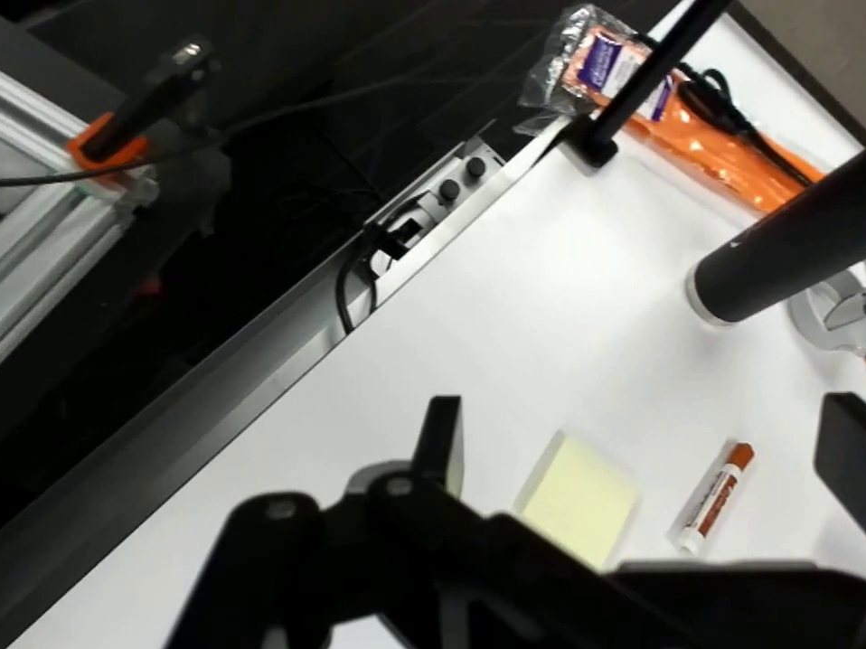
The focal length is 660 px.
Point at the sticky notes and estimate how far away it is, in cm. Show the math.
Pixel: (580, 500)
Endpoints: (534, 467), (629, 528)
Span in pixels = √((629 − 534)² + (528 − 467)²) = 113 px
Real span ≈ 8.9 cm
Depth = focal length × real span / span in pixels = 660 × 8.9 / 113 = 52.0 cm
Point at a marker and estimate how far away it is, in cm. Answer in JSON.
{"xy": [717, 495], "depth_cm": 54.9}
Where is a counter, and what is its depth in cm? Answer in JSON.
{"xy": [524, 343], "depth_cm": 54.7}
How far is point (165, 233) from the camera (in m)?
0.426
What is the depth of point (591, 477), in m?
0.520
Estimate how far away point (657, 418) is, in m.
0.570
